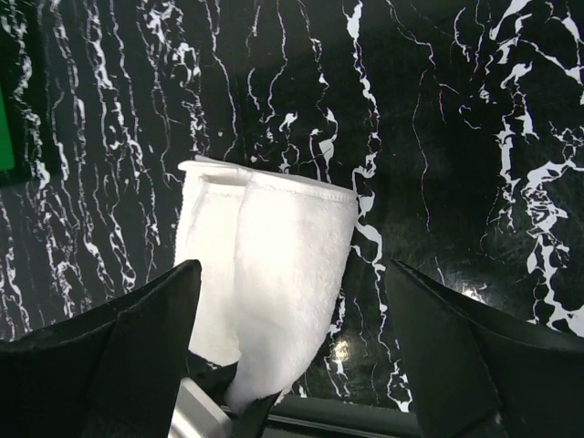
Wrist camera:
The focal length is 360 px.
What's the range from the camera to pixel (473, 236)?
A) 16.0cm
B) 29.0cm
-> B
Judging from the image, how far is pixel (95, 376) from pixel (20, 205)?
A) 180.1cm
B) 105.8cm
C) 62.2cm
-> C
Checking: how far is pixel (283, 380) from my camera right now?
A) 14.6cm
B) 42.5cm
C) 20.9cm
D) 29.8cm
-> D
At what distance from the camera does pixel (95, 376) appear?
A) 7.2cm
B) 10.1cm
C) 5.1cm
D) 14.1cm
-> A
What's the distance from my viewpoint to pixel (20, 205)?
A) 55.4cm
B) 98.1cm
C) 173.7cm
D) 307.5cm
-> A
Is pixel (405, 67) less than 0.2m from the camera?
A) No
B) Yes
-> A
